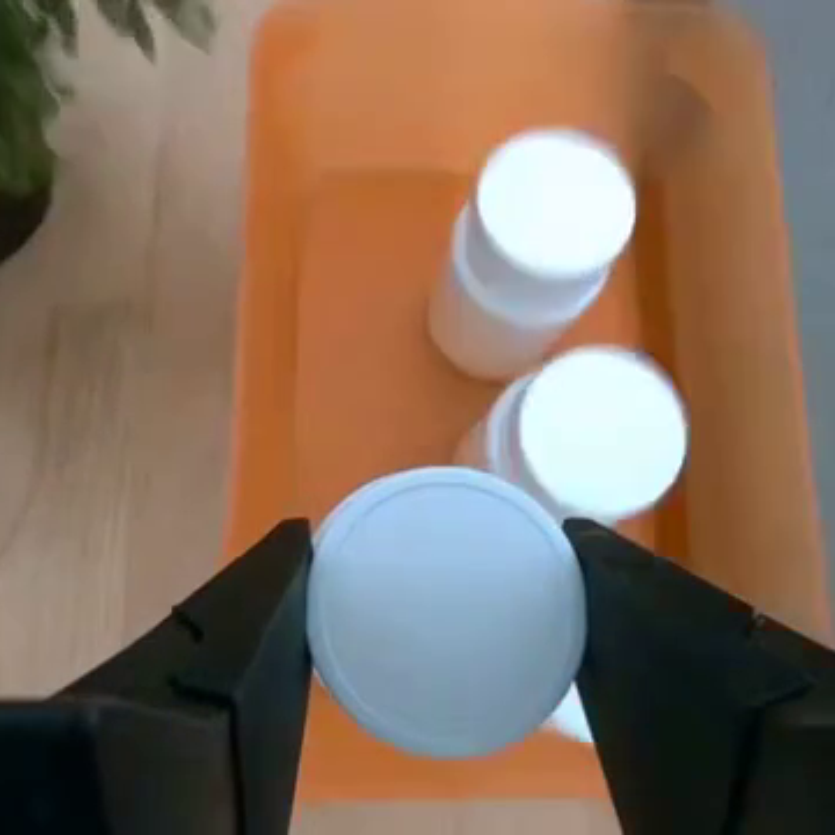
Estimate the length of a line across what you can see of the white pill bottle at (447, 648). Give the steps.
Physical size ≈ 3.5 cm
Edges: (441, 466), (451, 756)
Size in pixels = √((451 - 441)² + (756 - 466)²) = 290 px
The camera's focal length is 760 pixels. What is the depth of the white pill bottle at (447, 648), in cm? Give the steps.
Depth = focal length × physical size / size in pixels = 760 × 3.5 / 290 = 9.2 cm
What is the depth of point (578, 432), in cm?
15.8
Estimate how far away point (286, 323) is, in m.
0.231
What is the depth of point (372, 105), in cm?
22.5
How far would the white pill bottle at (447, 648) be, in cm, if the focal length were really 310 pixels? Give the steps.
Depth = focal length × physical size / size in pixels = 310 × 3.5 / 290 = 3.7 cm
